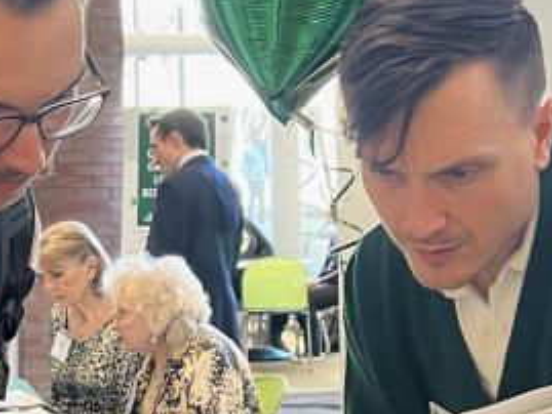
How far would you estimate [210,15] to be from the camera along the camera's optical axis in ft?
5.04

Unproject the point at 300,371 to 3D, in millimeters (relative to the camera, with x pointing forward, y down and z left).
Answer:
(11322, 1306, -195)

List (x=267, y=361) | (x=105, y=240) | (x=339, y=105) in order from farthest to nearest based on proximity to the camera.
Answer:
(x=267, y=361)
(x=105, y=240)
(x=339, y=105)

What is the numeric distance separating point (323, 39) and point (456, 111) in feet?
1.29

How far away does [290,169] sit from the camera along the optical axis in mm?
13592

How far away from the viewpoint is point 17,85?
4.05 ft

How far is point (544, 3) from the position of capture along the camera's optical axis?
2334 mm

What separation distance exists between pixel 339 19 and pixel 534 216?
1.19ft

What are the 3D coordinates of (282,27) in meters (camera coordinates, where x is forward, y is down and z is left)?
(1.47, -0.18, -0.01)

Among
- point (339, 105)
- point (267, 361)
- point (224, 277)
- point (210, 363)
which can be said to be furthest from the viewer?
point (267, 361)

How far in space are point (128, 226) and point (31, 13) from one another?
10.4 metres

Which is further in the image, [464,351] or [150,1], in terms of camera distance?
[150,1]

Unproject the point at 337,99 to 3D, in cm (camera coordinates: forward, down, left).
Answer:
(132, -10, -6)

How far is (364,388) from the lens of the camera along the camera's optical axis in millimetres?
1378

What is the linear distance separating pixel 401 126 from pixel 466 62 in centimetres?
7

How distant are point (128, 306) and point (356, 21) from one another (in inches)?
104

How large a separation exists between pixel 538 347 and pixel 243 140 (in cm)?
1181

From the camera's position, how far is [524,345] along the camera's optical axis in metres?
1.22

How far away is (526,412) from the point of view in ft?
3.33

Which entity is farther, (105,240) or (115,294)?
(105,240)

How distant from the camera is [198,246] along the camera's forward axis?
6660 millimetres

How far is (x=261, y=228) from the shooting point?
542 inches

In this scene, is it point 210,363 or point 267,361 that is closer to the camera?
point 210,363
